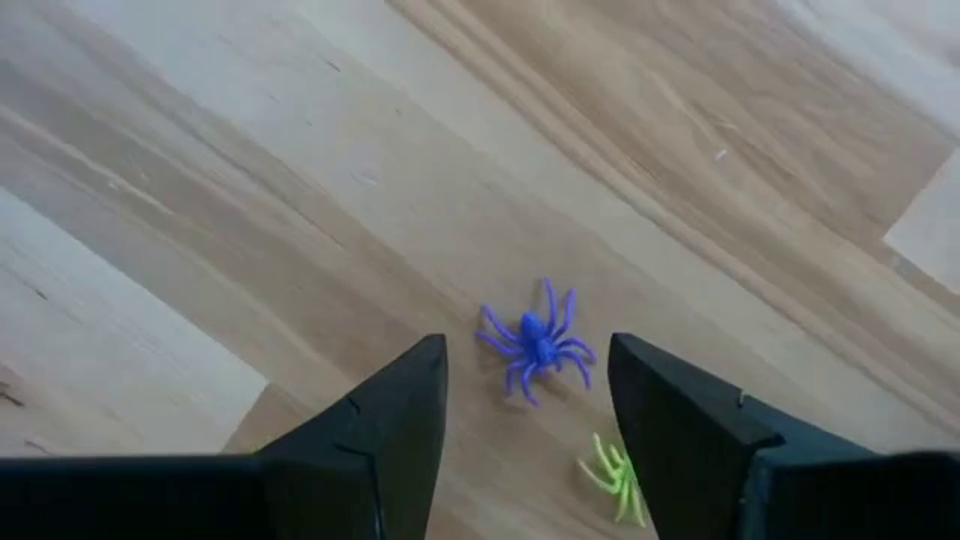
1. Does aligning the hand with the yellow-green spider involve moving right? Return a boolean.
True
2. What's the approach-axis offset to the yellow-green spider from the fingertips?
Close to 13 millimeters.
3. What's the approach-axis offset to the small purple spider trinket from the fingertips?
24 millimeters or so.
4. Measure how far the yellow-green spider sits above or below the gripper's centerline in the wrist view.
Move 51 millimeters down.
